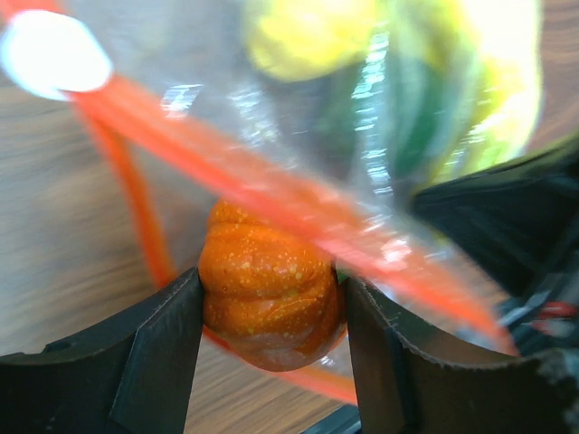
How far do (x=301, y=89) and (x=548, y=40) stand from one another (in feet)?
0.894

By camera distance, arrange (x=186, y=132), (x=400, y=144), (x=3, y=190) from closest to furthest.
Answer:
(x=3, y=190) → (x=186, y=132) → (x=400, y=144)

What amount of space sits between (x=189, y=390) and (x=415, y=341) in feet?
0.260

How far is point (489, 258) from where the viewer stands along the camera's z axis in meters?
0.177

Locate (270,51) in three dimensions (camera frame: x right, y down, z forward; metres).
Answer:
(-0.014, -0.094, 0.196)

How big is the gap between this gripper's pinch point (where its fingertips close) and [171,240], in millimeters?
68

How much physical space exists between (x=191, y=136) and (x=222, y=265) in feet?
0.297

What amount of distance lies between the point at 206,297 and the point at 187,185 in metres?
0.076

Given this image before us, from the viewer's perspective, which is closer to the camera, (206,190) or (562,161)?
(562,161)

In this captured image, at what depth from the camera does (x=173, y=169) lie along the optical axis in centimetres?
18.0

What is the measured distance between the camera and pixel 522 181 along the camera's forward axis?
143mm

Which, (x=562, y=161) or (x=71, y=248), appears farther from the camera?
(x=71, y=248)

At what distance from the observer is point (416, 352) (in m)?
0.068

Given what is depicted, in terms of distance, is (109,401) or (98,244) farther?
(98,244)

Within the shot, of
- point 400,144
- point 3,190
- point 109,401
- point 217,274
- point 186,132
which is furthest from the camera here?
point 400,144

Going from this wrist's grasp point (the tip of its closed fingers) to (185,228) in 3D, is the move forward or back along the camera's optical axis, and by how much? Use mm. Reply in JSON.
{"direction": "forward", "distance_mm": 38}

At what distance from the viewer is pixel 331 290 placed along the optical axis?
0.130m

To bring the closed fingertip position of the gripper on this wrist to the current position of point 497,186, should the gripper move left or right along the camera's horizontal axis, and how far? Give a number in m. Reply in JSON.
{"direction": "right", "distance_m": 0.098}

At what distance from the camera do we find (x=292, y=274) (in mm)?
119

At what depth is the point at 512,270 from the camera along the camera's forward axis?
16.8 cm

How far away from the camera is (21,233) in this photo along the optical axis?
0.153 metres

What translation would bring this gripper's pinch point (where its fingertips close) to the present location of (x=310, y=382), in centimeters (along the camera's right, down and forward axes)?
(1.9, 8.5, 8.8)

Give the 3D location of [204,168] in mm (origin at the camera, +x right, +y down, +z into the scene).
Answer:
(-48, -27, 186)

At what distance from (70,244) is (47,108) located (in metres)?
0.061

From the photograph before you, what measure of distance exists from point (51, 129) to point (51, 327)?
0.297 feet

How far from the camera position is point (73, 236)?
0.162 metres

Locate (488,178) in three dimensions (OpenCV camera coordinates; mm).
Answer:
(94, -20, 170)
